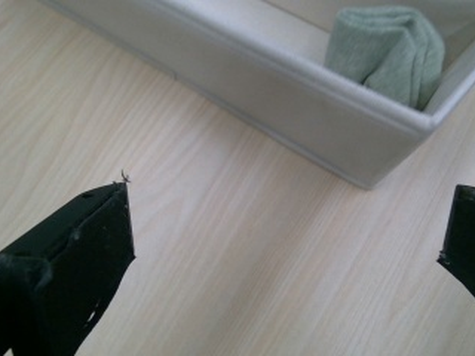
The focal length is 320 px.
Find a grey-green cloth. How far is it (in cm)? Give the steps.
Position in the image: (386, 43)
Opposite edges: (334, 23), (441, 71)
Span in the image = √((441 - 334)² + (71 - 23)²) = 117 px
Actual span ≈ 6.7 cm
Depth = focal length × actual span / span in the image = 320 × 6.7 / 117 = 18.3 cm
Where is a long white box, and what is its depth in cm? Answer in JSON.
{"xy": [241, 48], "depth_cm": 17.1}
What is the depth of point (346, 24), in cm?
18.3
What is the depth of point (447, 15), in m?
0.195
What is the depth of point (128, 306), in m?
0.227
